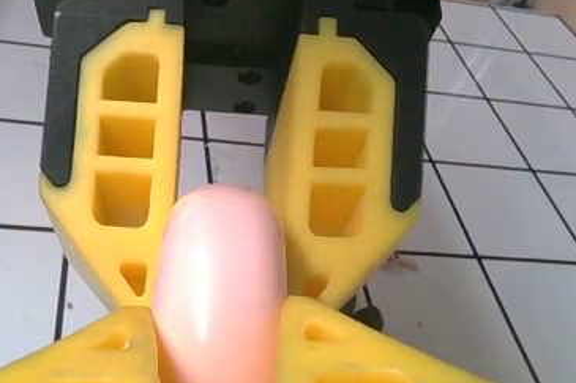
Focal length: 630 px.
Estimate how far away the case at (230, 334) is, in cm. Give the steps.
Real size ≈ 1.6 cm
Edge pixels: (157, 334), (276, 334)
Apparent size = 276 − 157 = 119 px
Distance = focal length × real size ÷ apparent size = 630 × 1.6 ÷ 119 = 8.5 cm
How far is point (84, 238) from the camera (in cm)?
11.3
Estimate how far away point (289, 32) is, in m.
0.150
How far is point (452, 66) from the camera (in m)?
0.663
